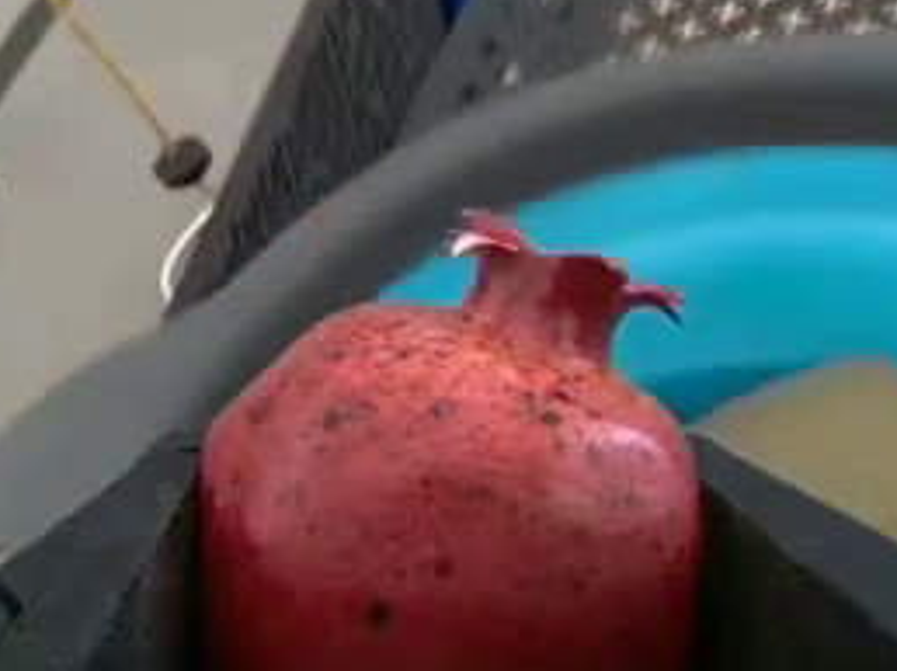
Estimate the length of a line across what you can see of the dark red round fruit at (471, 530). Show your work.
True span ≈ 4.0 cm
Endpoints: (199, 530), (697, 530)
Span in pixels = 697 - 199 = 498 px
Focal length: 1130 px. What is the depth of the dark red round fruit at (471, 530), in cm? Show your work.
Depth = focal length * true span / span in pixels = 1130 * 4.0 / 498 = 9.1 cm
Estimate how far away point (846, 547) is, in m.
0.080
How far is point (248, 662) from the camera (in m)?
0.087
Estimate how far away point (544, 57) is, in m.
0.290
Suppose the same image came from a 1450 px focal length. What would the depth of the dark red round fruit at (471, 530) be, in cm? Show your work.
Depth = focal length * true span / span in pixels = 1450 * 4.0 / 498 = 11.6 cm
